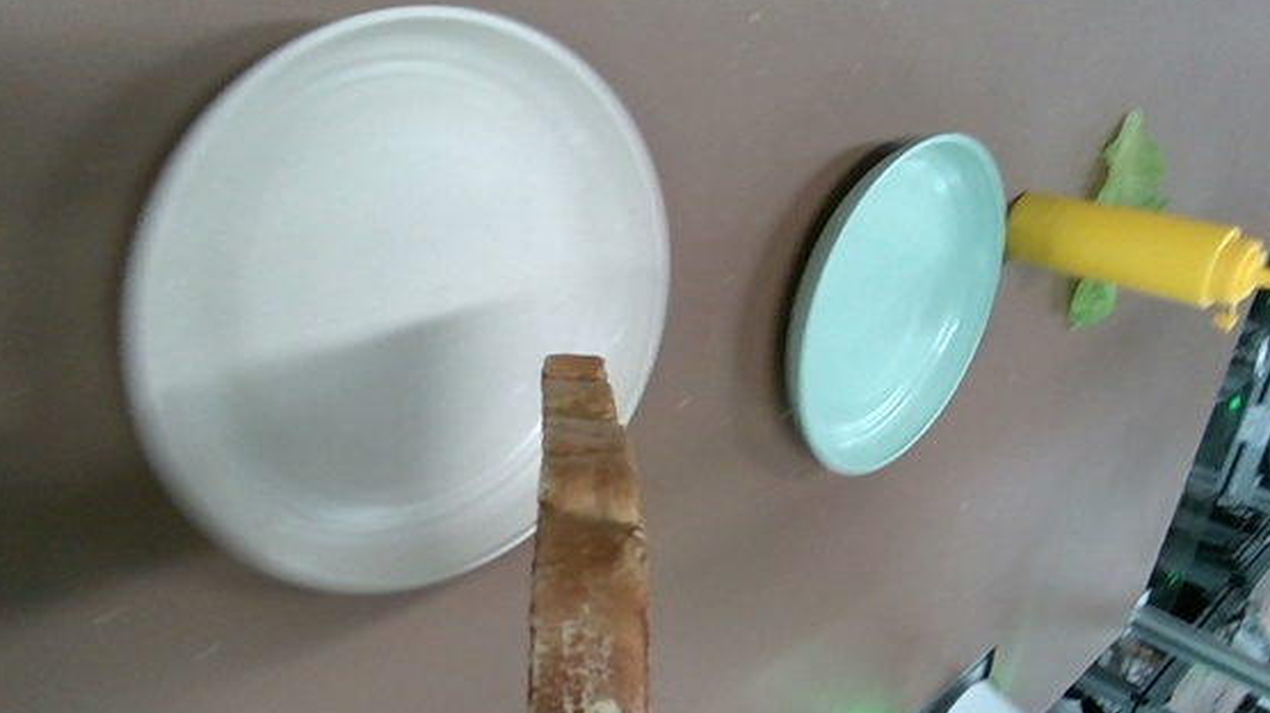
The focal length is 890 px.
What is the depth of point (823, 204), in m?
0.468
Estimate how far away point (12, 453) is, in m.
0.251
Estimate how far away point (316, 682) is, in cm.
35.5
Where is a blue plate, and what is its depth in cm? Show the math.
Pixel: (891, 307)
Opposite edges: (834, 468), (953, 135)
Size in the image = √((953 − 834)² + (468 − 135)²) = 354 px
Physical size ≈ 20.0 cm
Distance from the camera = focal length × physical size ÷ size in the image = 890 × 20.0 ÷ 354 = 50.3 cm
